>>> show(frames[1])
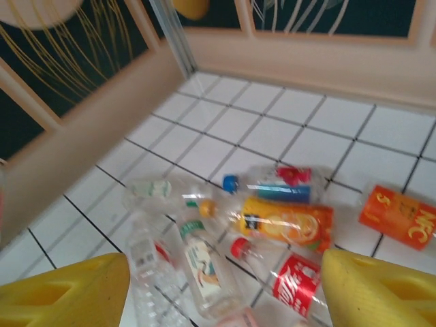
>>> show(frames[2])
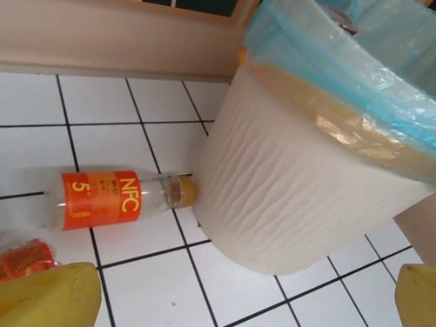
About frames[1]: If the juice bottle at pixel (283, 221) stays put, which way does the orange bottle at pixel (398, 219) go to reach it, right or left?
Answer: left
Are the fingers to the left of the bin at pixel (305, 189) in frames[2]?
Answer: yes
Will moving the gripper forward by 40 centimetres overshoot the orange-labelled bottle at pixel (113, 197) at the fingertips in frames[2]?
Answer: yes
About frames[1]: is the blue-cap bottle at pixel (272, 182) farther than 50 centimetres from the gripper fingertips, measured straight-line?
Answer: no
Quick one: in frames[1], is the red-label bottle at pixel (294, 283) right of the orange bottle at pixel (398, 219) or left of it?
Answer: left
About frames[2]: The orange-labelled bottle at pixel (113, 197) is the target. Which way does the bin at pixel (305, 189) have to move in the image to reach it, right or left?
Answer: left
